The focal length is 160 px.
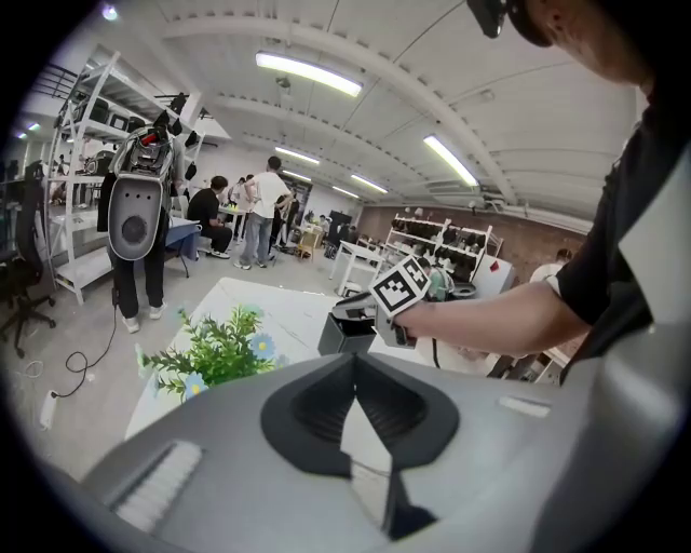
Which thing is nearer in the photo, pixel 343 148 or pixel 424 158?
pixel 424 158

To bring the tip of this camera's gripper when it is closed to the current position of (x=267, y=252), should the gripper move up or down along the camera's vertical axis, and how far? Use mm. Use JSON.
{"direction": "up", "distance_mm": 445}

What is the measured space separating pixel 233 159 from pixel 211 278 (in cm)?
460.7

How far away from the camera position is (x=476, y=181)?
6.526ft

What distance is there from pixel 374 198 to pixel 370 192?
22.3 centimetres

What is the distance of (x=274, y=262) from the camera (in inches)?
119.15

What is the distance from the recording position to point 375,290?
0.262 meters

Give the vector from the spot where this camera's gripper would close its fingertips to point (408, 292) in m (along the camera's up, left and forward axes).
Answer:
(0.027, -0.084, 0.131)

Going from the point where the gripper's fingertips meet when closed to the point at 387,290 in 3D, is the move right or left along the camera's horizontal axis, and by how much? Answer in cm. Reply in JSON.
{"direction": "right", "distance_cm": 5.3}

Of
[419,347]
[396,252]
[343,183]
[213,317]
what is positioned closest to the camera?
[213,317]

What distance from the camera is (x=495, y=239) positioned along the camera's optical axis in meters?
2.391

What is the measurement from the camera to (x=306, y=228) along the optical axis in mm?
3584

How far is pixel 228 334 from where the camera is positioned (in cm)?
17.1

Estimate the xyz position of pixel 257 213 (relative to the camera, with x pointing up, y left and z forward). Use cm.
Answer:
(94.0, 138.4, 220.9)

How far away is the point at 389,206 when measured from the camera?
514.1 cm

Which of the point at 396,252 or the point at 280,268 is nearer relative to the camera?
the point at 280,268

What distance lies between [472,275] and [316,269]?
9.966 feet

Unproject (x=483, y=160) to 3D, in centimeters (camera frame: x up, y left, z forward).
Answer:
(165.3, -193.6, 165.0)

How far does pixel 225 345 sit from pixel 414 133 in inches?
130.34

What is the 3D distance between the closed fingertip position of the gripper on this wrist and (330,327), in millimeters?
268

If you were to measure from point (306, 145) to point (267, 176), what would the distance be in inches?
109.83

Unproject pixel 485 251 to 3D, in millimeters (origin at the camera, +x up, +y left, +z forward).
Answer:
(420, -2401, 2360)

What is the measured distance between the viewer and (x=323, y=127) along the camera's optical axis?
2562mm

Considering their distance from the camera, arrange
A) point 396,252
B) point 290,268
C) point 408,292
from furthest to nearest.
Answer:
point 396,252 > point 290,268 > point 408,292

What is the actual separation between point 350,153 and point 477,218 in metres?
3.484

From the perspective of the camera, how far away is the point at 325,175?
5171 mm

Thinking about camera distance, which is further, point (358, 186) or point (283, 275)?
point (358, 186)
